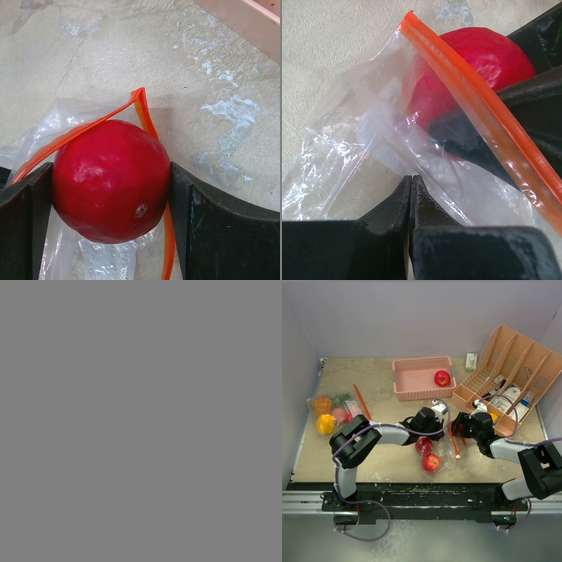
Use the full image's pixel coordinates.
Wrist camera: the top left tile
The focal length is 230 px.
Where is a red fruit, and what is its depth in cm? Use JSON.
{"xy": [108, 187], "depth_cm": 11.1}
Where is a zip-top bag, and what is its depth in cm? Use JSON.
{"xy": [53, 125], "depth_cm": 22.2}
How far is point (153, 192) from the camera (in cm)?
11.9
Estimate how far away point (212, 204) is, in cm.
8.1
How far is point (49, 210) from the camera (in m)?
0.133
